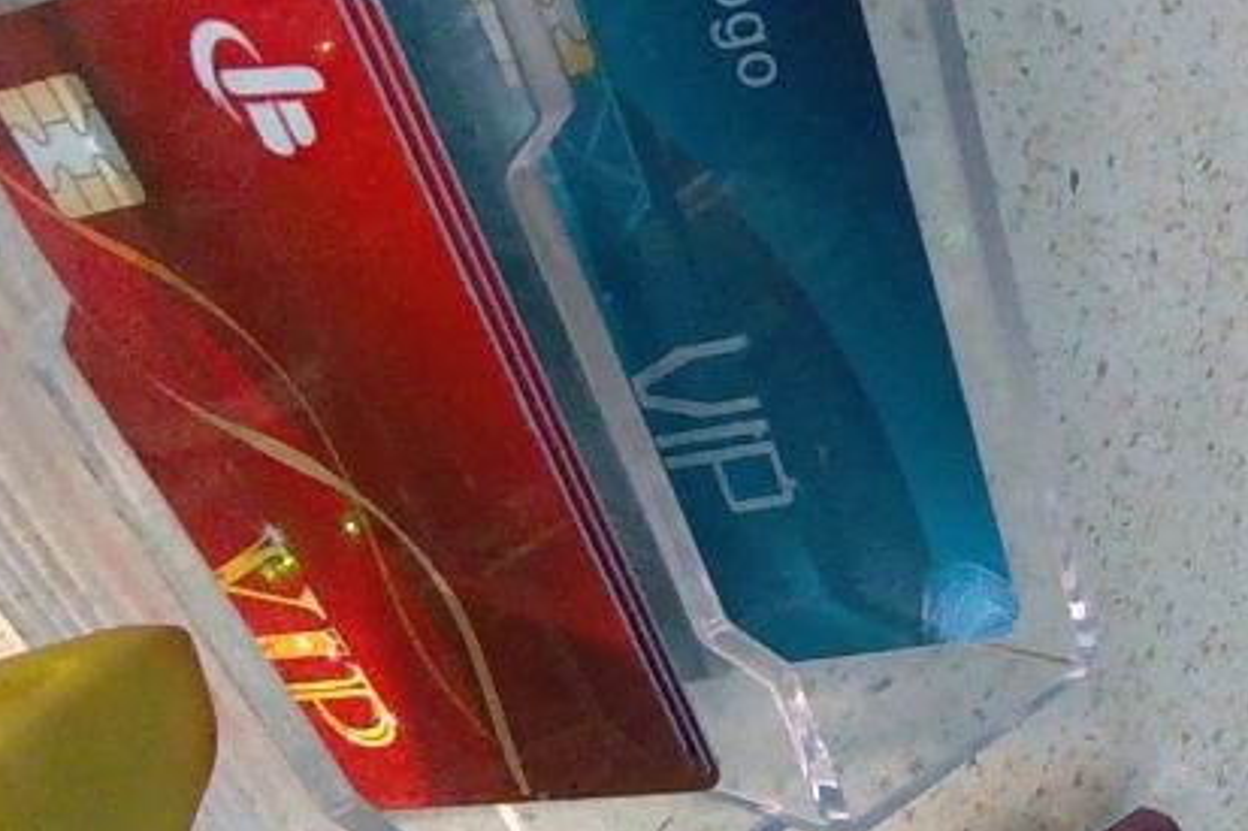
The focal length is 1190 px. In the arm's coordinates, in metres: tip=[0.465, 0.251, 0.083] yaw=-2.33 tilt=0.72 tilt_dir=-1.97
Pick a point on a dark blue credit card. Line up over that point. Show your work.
Dark blue credit card: at (862, 466)
Spot straight below the gripper: (662, 593)
Gap right in the image ≈ 0.022 m
Gap up in the image ≈ 0.007 m
Image right, in the arm's axes = (cos(yaw), sin(yaw)) = (cos(-2.33), sin(-2.33)) = (-0.688, -0.725)
Image up, in the arm's axes = (-sin(yaw), cos(yaw)) = (0.725, -0.688)
Move = gap right × image right + gap up × image up = 0.022 × (-0.688, -0.725) + 0.007 × (0.725, -0.688) = (-0.010, -0.021) m
Target = tip + move = (0.465, 0.251) + (-0.010, -0.021) = (0.455, 0.230) m
Distance to move = √((-0.010)² + (-0.021)²) = 0.023 m
Lined up to begin with (within 0.02 m)? 0.023 ≥ 0.02, so no
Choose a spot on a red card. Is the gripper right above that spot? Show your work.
Red card: at (282, 330)
Spot straight below the gripper: (662, 593)
Gap right in the image ≈ -0.027 m
Gap up in the image ≈ 0.028 m
Image right, in the arm's axes = (cos(yaw), sin(yaw)) = (cos(-2.33), sin(-2.33)) = (-0.688, -0.725)
Image up, in the arm's axes = (-sin(yaw), cos(yaw)) = (0.725, -0.688)
Move = gap right × image right + gap up × image up = -0.027 × (-0.688, -0.725) + 0.028 × (0.725, -0.688) = (0.039, 0.000) m
Target = tip + move = (0.465, 0.251) + (0.039, 0.000) = (0.504, 0.251) m
Distance to move = √(0.039² + 0.000²) = 0.039 m
Lined up (within 0.02 m)? 0.039 ≥ 0.02, so no
